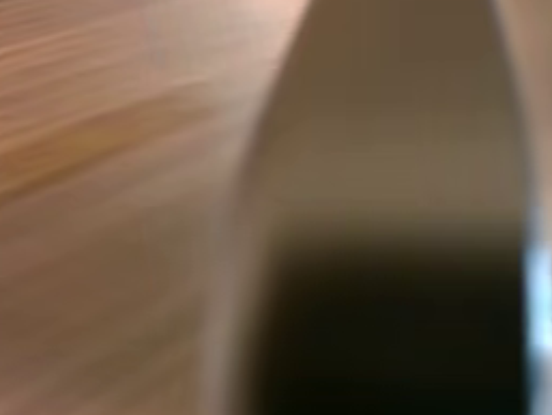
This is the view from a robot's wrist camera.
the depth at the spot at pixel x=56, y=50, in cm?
Depth: 22.4cm.
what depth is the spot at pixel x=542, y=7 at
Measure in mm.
Looks like 375mm.
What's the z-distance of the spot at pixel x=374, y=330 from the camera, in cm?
4.7cm.
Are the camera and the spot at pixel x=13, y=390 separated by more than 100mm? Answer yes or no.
yes
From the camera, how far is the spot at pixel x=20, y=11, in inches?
It's about 8.5in away.
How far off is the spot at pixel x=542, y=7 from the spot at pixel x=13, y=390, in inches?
About 12.5in, straight-line.
